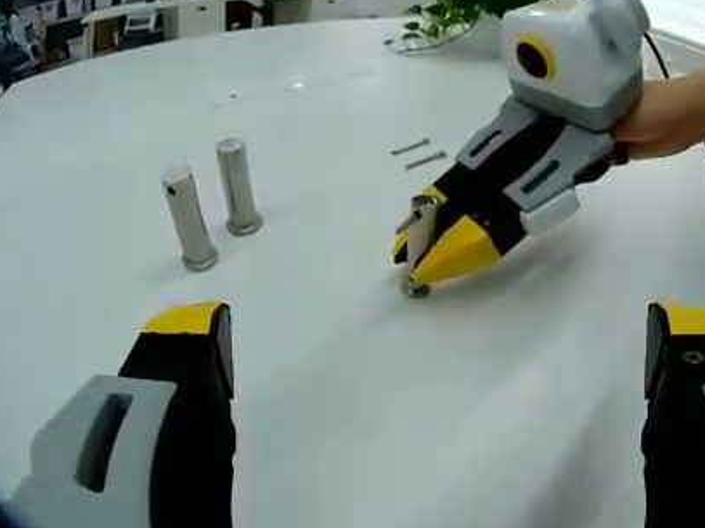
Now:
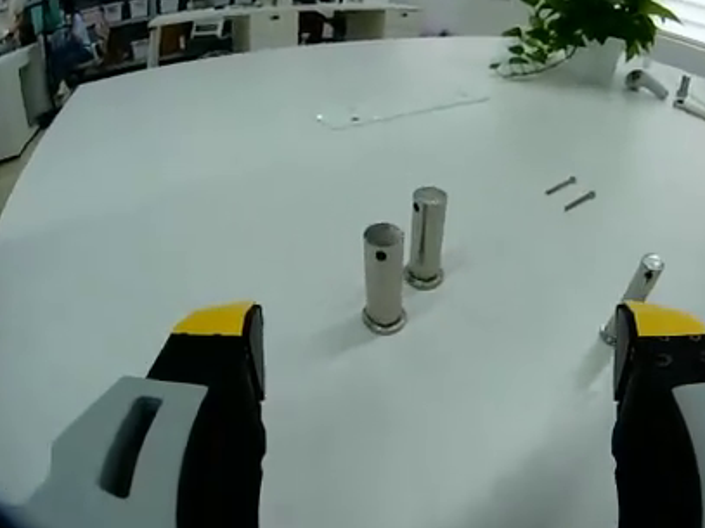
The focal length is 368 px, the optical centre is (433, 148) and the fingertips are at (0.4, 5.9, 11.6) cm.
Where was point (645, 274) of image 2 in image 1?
[414, 214]
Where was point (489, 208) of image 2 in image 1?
[328, 167]
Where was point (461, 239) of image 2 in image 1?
[291, 194]
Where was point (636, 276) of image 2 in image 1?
[407, 215]
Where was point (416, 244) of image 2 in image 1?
[229, 192]
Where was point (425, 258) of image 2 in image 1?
[238, 205]
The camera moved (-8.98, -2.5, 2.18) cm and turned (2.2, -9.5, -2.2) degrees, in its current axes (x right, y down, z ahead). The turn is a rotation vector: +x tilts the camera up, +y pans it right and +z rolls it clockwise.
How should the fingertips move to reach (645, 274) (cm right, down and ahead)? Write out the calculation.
Match in image 1: (414, 214)
Lens distortion: too large to triangulate
Estimated depth ≈ 15.9 cm
Right of the camera ≈ 10.9 cm
Down from the camera ≈ 6.5 cm
Offset = (right, down, depth) − fingertips = (10.9, 6.5, 15.9) − (0.4, 5.9, 11.6) = (10.5, 0.6, 4.3) cm
If I closed now, would that point be between the fingertips? no
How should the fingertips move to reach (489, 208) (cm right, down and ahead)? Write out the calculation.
Match in image 1: (328, 167)
Lens distortion: small
With the camera's turn undone = (328, 167) rotated by (-2.2, 9.5, 2.2) degrees = (390, 178)
Parallax in x = 390 − 489 = -99 px
Pixels from centre = 390 − 433 = -43 px
Depth = (focal length × move right − pixels from centre × move ahead) ÷ parallax = (368 × (-8.98) − (-43) × 2.18) ÷ (-99) = (-3304.64 − (-93.74)) ÷ (-99) = -3210.9 ÷ (-99) = 32.4 cm
Right of the camera = (x − centre x) × depth ÷ focal length = (489 − 433) × 32.4 ÷ 368 = 4.9 cm
Down from the camera = (y − centre y) × depth ÷ focal length = (208 − 148) × 32.4 ÷ 368 = 5.3 cm
Offset = (right, down, depth) − fingertips = (4.9, 5.3, 32.4) − (0.4, 5.9, 11.6) = (4.5, -0.6, 20.8) cm
If I closed now, would that point be between the fingertips? no
